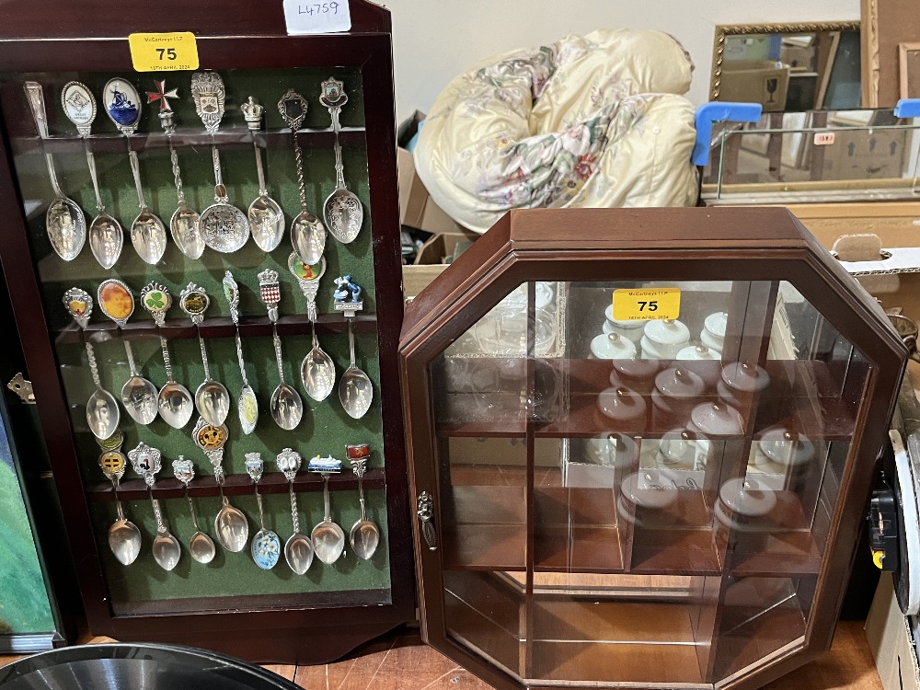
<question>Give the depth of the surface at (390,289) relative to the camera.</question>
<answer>30.3 inches</answer>
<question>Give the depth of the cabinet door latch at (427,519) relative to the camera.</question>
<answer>30.4 inches</answer>
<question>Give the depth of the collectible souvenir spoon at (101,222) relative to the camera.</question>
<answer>29.9 inches</answer>
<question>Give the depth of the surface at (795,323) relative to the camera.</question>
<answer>28.5 inches</answer>
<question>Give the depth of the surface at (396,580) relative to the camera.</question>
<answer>33.9 inches</answer>
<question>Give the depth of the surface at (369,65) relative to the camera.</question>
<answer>28.1 inches</answer>
